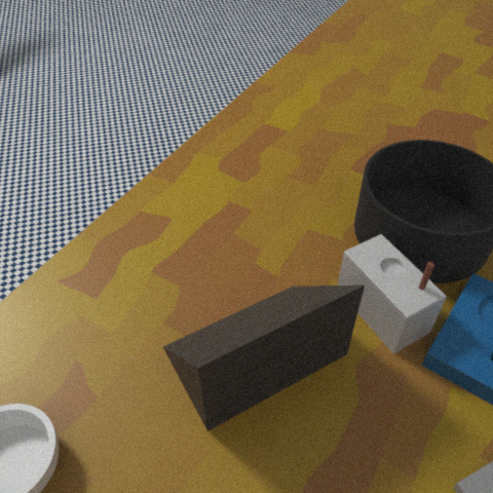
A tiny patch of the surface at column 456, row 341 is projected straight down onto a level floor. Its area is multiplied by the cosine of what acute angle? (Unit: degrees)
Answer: about 0 deg
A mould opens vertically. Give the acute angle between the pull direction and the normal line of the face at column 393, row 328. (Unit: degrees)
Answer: about 90 deg
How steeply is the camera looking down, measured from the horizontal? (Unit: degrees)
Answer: about 47 deg
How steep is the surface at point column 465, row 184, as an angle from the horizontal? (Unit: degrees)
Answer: about 90 deg
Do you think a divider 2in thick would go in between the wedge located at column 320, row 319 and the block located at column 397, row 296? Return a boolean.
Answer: false
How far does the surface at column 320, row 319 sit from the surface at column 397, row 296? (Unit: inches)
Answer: about 3in
